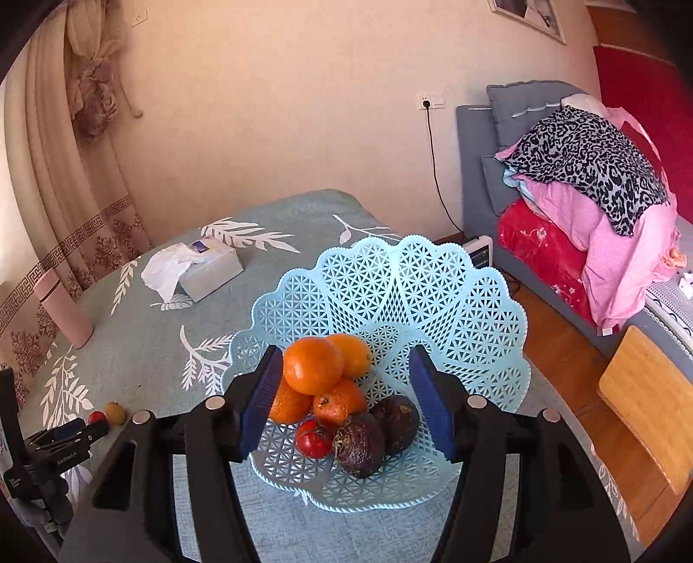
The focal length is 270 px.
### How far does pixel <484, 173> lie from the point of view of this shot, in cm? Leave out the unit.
119.8

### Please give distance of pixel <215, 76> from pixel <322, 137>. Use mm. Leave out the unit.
591

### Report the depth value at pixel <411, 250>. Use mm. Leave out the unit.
232

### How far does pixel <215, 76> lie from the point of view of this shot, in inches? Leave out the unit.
30.8

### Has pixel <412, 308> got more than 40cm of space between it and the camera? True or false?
false

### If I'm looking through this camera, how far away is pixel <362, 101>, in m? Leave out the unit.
1.036

